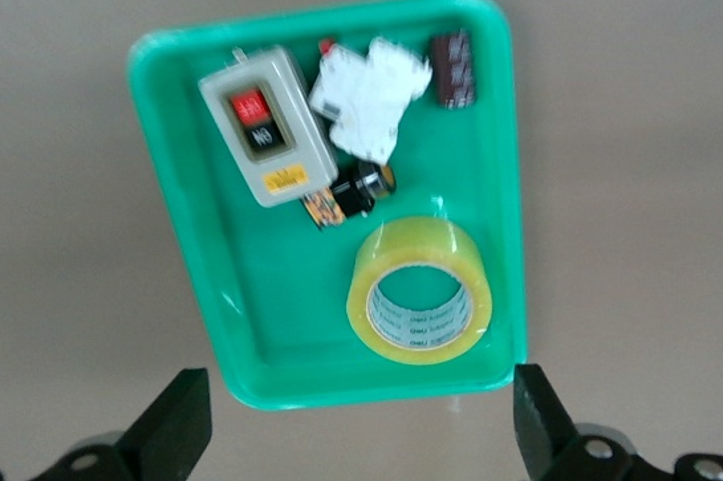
### Which is smaller in the real world: the green tray at x=269, y=276 or the tape?
tape

### Relative position in the image: is the tape right or left of the green tray at x=269, y=276?
right

